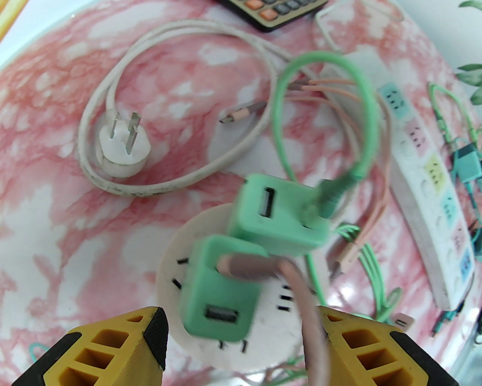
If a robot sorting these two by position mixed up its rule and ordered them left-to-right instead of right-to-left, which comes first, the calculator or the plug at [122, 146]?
The plug.
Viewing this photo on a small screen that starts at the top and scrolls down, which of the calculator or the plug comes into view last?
The plug.
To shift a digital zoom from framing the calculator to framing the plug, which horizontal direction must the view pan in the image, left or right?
Left.
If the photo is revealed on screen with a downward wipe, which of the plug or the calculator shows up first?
The calculator.
